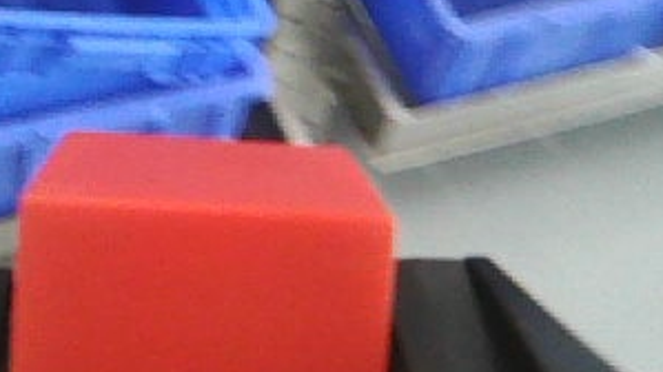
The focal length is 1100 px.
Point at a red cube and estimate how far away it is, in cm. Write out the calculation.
Location: (205, 284)
Endpoints: (13, 338), (387, 364)
Apparent size = √((387 − 13)² + (364 − 338)²) = 375 px
True size ≈ 3.4 cm
Distance = focal length × true size / apparent size = 1100 × 3.4 / 375 = 10.0 cm
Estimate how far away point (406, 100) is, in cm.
124.3
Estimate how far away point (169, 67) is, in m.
1.012
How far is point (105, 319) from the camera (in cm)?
9.9
